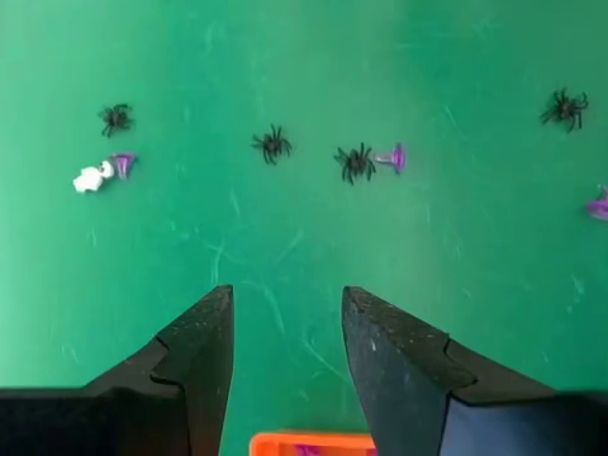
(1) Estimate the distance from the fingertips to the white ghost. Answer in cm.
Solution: 29.0 centimeters
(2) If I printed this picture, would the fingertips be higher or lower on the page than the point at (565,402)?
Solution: higher
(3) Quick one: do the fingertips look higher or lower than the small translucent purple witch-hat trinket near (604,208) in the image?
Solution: lower
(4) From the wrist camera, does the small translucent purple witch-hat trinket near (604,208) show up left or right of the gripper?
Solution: right
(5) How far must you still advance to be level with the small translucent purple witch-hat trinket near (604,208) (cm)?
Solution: 17.7 centimeters
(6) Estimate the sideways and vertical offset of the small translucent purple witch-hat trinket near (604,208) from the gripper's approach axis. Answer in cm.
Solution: 23.6 centimeters right and 2.6 centimeters down
